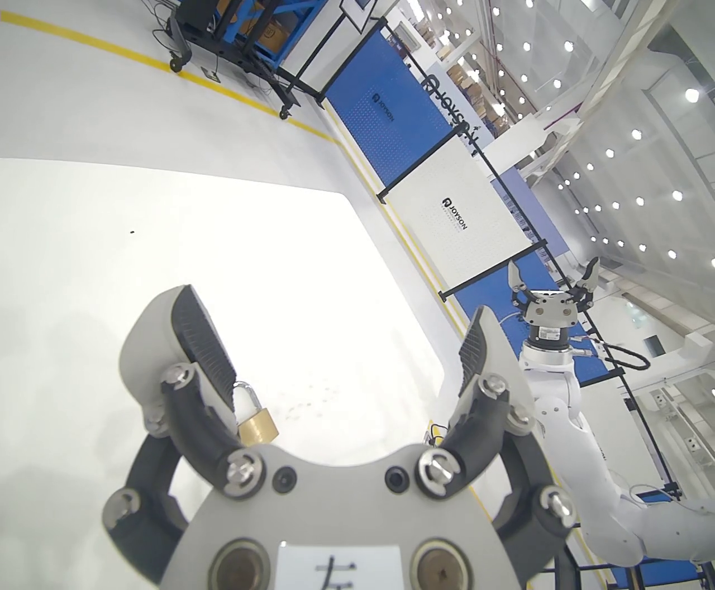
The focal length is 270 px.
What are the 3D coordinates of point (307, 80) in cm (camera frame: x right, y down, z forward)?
(-49.0, -264.9, 319.5)

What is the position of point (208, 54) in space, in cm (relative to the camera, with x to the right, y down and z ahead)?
(-110.4, -191.0, 198.4)

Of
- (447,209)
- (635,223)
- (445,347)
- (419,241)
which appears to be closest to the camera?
(445,347)

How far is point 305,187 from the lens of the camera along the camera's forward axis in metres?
2.15

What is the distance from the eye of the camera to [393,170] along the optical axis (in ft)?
9.89

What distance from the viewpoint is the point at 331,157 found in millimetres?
2857

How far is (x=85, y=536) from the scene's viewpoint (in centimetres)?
16.4

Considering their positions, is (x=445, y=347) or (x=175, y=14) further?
(x=445, y=347)

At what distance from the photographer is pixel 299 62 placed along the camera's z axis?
302.2 cm

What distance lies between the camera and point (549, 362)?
0.48 metres

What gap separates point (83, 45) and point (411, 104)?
2.66 m

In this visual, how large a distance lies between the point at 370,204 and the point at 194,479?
3.10 meters

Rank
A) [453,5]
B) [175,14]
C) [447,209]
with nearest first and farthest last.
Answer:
[175,14]
[447,209]
[453,5]

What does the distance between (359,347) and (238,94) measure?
246.0 cm

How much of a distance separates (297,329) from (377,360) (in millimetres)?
199

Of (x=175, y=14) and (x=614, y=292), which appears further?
(x=614, y=292)

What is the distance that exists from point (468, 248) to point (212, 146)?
252.2cm

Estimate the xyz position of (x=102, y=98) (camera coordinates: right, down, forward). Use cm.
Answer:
(-113.8, -91.6, 112.7)

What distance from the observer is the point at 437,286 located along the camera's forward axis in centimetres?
322.5

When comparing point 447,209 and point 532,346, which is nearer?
point 532,346

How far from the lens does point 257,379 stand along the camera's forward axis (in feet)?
1.04

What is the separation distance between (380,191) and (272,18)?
6.723ft

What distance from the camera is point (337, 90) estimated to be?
3.06m
